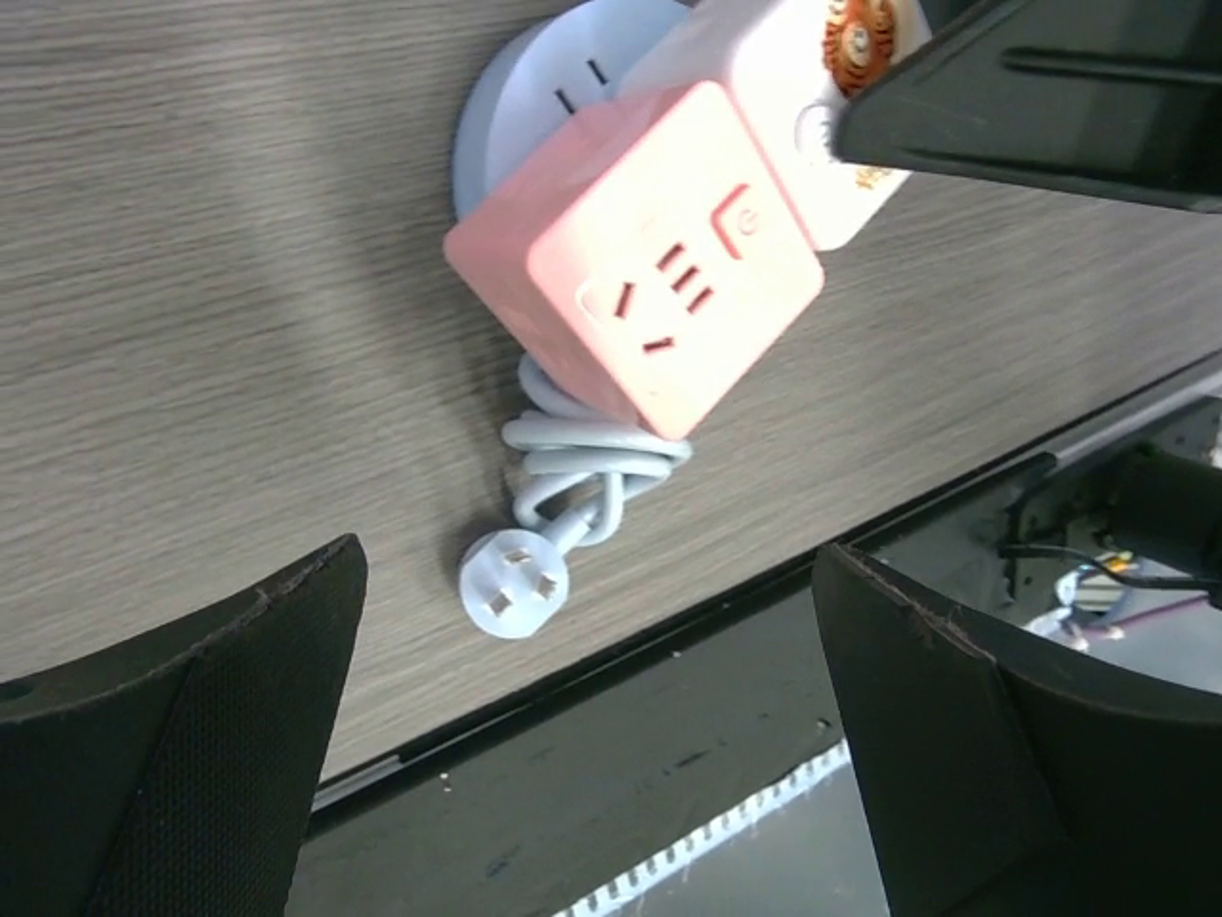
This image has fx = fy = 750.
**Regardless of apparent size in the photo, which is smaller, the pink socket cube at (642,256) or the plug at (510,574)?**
plug

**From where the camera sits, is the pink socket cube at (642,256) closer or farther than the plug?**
closer

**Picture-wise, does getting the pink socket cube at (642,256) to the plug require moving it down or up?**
down

